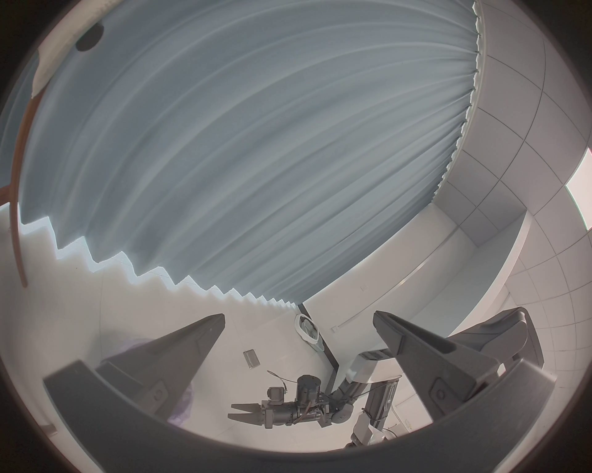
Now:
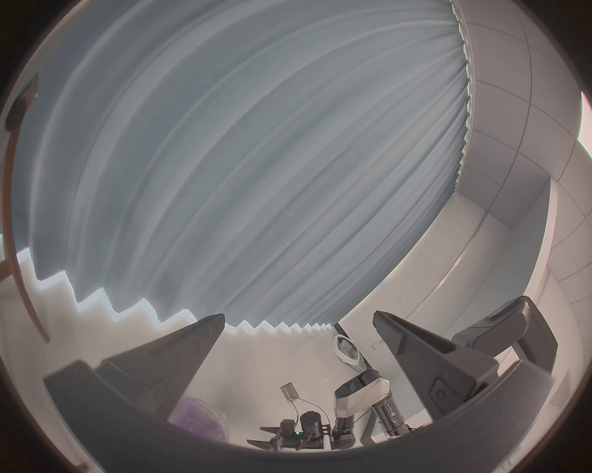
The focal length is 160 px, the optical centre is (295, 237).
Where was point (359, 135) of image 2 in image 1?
[350, 130]
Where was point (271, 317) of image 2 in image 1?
[240, 285]
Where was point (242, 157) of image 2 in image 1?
[243, 127]
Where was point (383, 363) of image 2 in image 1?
[340, 346]
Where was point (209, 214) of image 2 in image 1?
[202, 173]
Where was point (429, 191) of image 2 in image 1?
[405, 195]
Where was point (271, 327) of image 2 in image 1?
[239, 295]
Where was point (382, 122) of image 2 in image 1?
[373, 123]
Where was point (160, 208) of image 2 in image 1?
[159, 159]
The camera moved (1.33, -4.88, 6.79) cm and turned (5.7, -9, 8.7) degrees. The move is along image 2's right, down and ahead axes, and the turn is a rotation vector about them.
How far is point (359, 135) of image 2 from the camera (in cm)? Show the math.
In image 1: (350, 130)
Lens distortion: too large to triangulate
Depth ~ 55.3 cm
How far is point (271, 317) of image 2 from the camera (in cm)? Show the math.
In image 1: (240, 285)
Lens distortion: too large to triangulate
Depth ~ 103.1 cm
